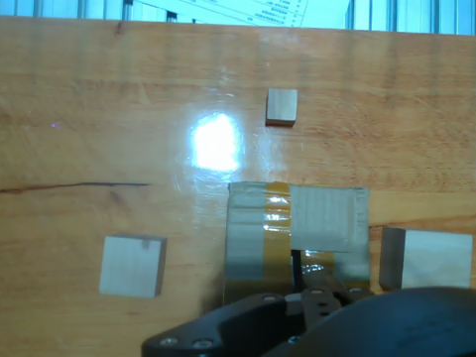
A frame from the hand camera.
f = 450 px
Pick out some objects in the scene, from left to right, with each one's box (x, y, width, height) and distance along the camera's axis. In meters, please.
wooden block: [99, 235, 68, 63]; 0.400 m
wooden block: [266, 88, 32, 38]; 0.432 m
wooden block: [379, 227, 93, 63]; 0.399 m

